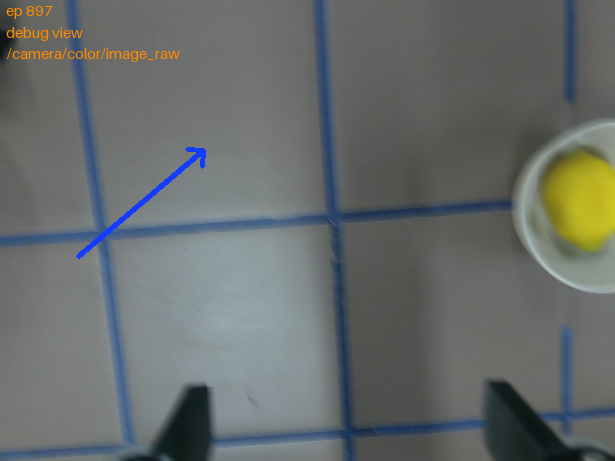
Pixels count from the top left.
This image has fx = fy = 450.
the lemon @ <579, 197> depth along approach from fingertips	9.9 inches
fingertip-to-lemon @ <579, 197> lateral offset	right 9.0 inches
